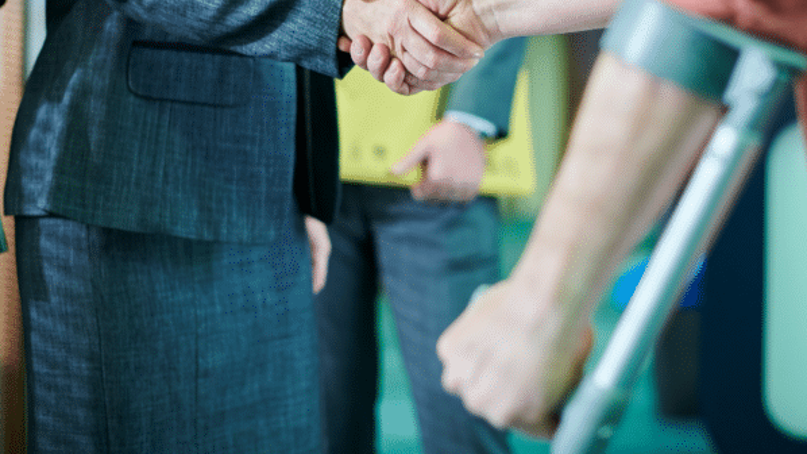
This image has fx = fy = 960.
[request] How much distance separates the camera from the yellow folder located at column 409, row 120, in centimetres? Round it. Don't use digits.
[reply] one hundred thirty-seven centimetres
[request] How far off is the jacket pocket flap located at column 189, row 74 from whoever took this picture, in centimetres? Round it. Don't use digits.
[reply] ninety-two centimetres
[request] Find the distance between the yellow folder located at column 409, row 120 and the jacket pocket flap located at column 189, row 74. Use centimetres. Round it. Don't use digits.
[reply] forty-nine centimetres
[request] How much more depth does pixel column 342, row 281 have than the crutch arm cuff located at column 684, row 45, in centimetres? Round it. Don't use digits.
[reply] eighty-six centimetres
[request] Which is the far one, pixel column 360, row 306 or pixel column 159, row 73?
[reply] pixel column 360, row 306
